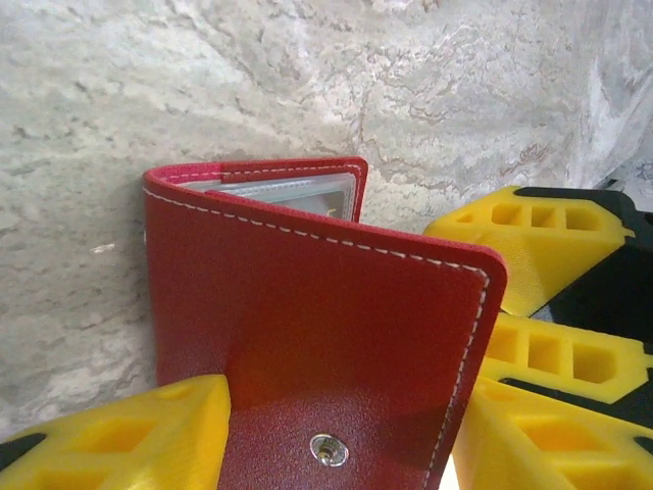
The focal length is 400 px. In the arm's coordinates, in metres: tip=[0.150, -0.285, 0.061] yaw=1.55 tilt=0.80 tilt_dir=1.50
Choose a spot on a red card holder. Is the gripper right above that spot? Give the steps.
Red card holder: pixel (307, 307)
Going straight down, the gripper lands at: (337, 396)
Error right in the picture ≈ -0.006 m
Error up in the picture ≈ 0.028 m
Picture right, in the arm's axes = (cos(yaw), sin(yaw)) = (cos(1.55), sin(1.55)) = (0.021, 1.000)
Picture up, in the arm's axes = (-sin(yaw), cos(yaw)) = (-1.000, 0.021)
Move = error right × picture right + error up × picture up = -0.006 × (0.021, 1.000) + 0.028 × (-1.000, 0.021) = (-0.028, -0.005) m
Target = tip + move = (0.150, -0.285) + (-0.028, -0.005) = (0.122, -0.290) m
Length of the move = √((-0.028)² + (-0.005)²) = 0.028 m
Lined up (within 0.02 m)? 0.028 ≥ 0.02, so no
